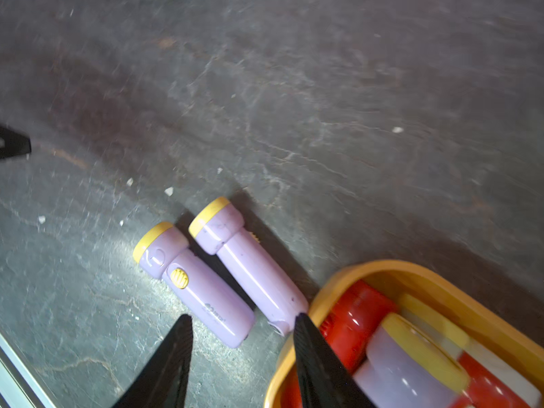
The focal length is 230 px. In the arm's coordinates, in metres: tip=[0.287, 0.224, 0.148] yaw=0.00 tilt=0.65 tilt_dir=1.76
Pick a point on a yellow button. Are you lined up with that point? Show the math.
Yellow button: pixel (179, 275)
Going straight down, the gripper lands at: (258, 287)
Gap right in the image ≈ -0.068 m
Gap up in the image ≈ 0.008 m
Image right, in the arm's axes = (cos(yaw), sin(yaw)) = (cos(0.00), sin(0.00)) = (1.000, 0.000)
Image up, in the arm's axes = (-sin(yaw), cos(yaw)) = (0.000, 1.000)
Move = gap right × image right + gap up × image up = -0.068 × (1.000, 0.000) + 0.008 × (0.000, 1.000) = (-0.068, 0.008) m
Target = tip + move = (0.287, 0.224) + (-0.068, 0.008) = (0.219, 0.232) m
Length of the move = √((-0.068)² + 0.008²) = 0.068 m
Lined up (within 0.02 m)? 0.068 ≥ 0.02, so no
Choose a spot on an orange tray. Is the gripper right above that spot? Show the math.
Orange tray: pixel (412, 284)
Going straight down, the gripper lands at: (258, 287)
Gap right in the image ≈ 0.115 m
Gap up in the image ≈ 0.007 m
Image right, in the arm's axes = (cos(yaw), sin(yaw)) = (cos(0.00), sin(0.00)) = (1.000, 0.000)
Image up, in the arm's axes = (-sin(yaw), cos(yaw)) = (0.000, 1.000)
Move = gap right × image right + gap up × image up = 0.115 × (1.000, 0.000) + 0.007 × (0.000, 1.000) = (0.115, 0.007) m
Target = tip + move = (0.287, 0.224) + (0.115, 0.007) = (0.402, 0.231) m
Length of the move = √(0.115² + 0.007²) = 0.115 m
Lined up (within 0.02 m)? 0.115 ≥ 0.02, so no
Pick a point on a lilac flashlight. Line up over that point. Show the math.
Lilac flashlight: pixel (163, 254)
Going straight down, the gripper lands at: (258, 287)
Gap right in the image ≈ -0.081 m
Gap up in the image ≈ 0.025 m
Image right, in the arm's axes = (cos(yaw), sin(yaw)) = (cos(0.00), sin(0.00)) = (1.000, 0.000)
Image up, in the arm's axes = (-sin(yaw), cos(yaw)) = (0.000, 1.000)
Move = gap right × image right + gap up × image up = -0.081 × (1.000, 0.000) + 0.025 × (0.000, 1.000) = (-0.081, 0.025) m
Target = tip + move = (0.287, 0.224) + (-0.081, 0.025) = (0.206, 0.249) m
Length of the move = √((-0.081)² + 0.025²) = 0.085 m
Lined up before the move (within 0.02 m)? 0.085 ≥ 0.02, so no
